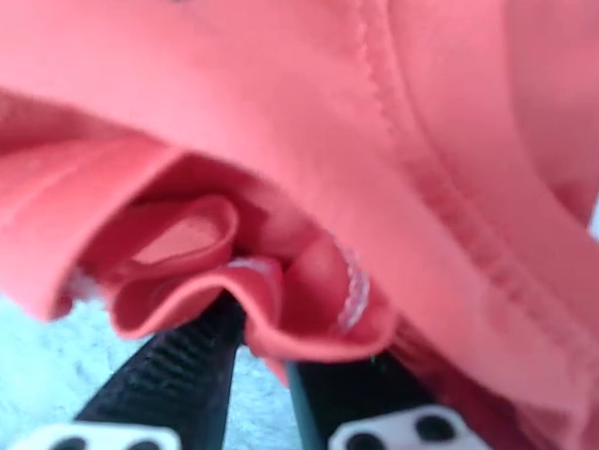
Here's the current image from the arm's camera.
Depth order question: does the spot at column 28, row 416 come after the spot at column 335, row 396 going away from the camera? yes
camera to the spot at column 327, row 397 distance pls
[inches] 3 in
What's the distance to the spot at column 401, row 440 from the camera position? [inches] 3 in
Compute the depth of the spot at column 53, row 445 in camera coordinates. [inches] 3 in
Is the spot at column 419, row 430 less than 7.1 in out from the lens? yes
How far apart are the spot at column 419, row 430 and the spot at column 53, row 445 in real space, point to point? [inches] 2 in
